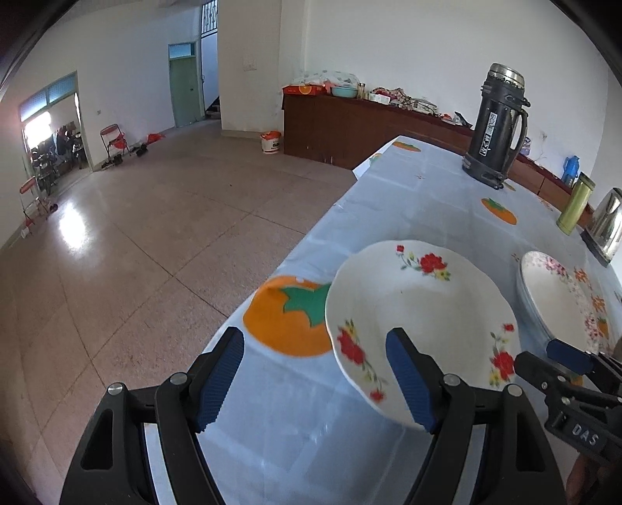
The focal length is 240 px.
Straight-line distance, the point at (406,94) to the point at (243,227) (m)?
2.107m.
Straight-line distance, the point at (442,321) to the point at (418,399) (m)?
0.141m.
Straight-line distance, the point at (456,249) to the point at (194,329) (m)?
1.155m.
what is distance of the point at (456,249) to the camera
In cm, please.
26.2cm.
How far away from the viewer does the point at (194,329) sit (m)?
1.058m.
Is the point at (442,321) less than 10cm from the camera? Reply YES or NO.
NO.
